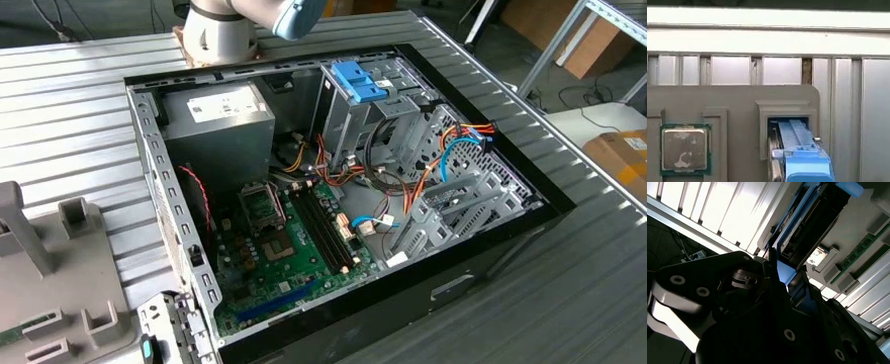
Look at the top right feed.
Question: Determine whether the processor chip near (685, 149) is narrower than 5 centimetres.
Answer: Yes

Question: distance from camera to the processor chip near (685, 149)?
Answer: 26.6 centimetres

